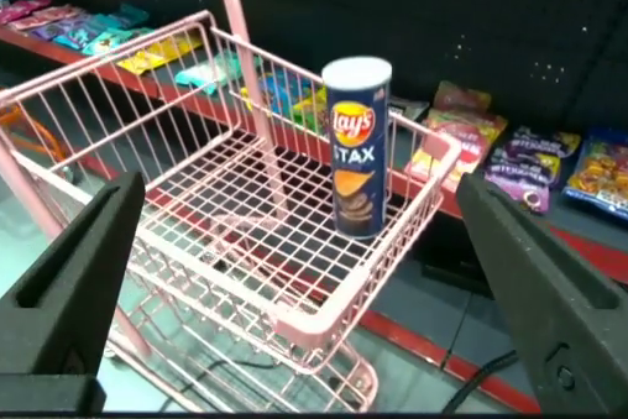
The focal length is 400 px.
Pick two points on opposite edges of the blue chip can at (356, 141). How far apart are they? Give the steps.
Physical size ≈ 20.8 cm
Endpoints: (356, 57), (356, 237)
Size in the image = 237 − 57 = 180 px
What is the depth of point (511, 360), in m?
0.878
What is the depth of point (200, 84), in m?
0.920
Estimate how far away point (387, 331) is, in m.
0.976
